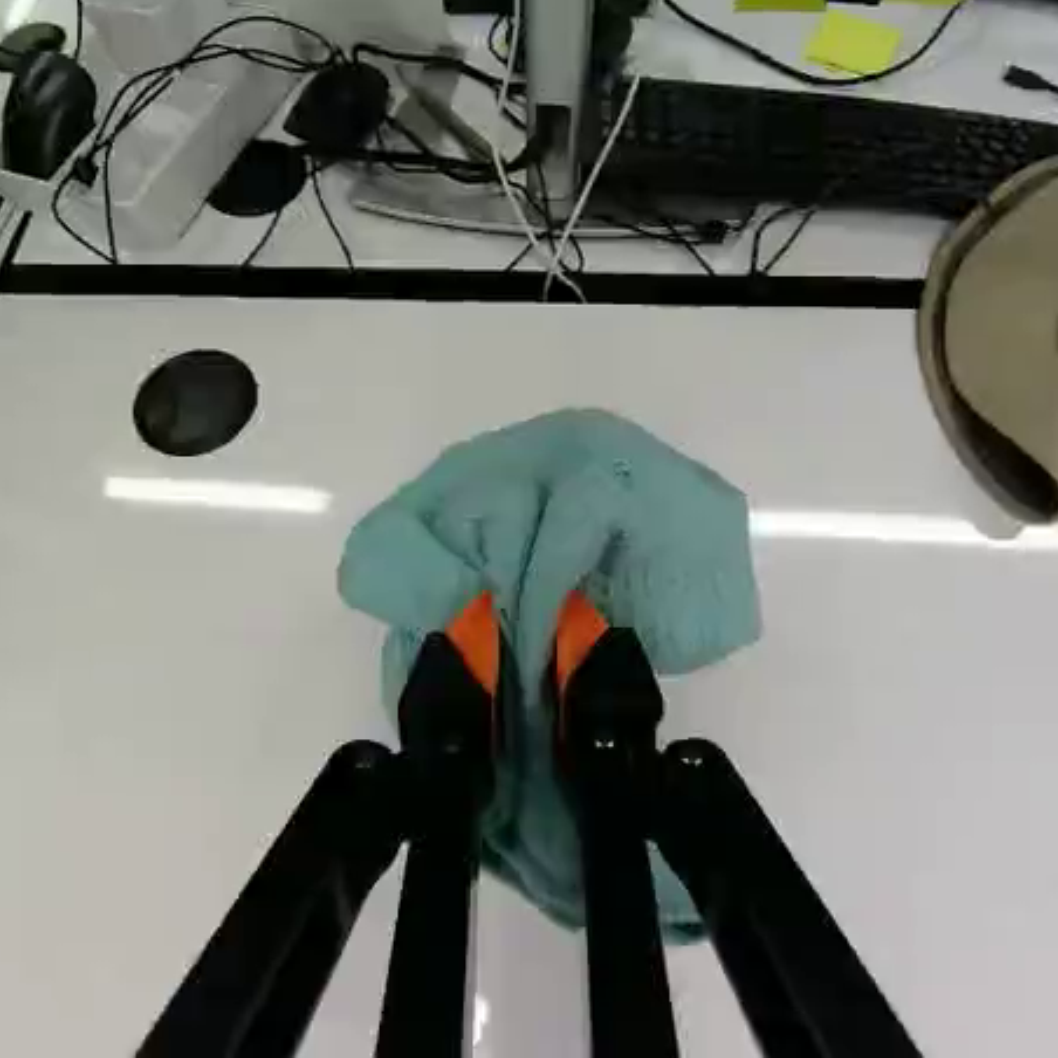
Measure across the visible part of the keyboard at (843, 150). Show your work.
Real size ≈ 33.6 cm
Edge pixels: (621, 135), (1028, 163)
Apparent size = sqrt((1028 - 621)^2 + (163 - 135)^2) = 408 px
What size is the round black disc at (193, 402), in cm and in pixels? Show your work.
Real size ≈ 8.6 cm
Edge pixels: (139, 430), (250, 374)
Apparent size = sqrt((250 - 139)^2 + (430 - 374)^2) = 124 px
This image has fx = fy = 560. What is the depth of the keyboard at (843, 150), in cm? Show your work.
Depth = focal length * real size / apparent size = 560 * 33.6 / 408 = 46.1 cm
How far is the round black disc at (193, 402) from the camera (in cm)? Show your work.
Depth = focal length * real size / apparent size = 560 * 8.6 / 124 = 38.8 cm
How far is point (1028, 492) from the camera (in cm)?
38.1
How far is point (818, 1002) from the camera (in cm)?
7.9
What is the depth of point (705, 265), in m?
0.445
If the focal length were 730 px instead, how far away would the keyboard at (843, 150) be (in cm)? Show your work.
Depth = focal length * real size / apparent size = 730 * 33.6 / 408 = 60.1 cm
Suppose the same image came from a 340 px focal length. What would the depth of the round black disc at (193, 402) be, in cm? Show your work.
Depth = focal length * real size / apparent size = 340 * 8.6 / 124 = 23.6 cm
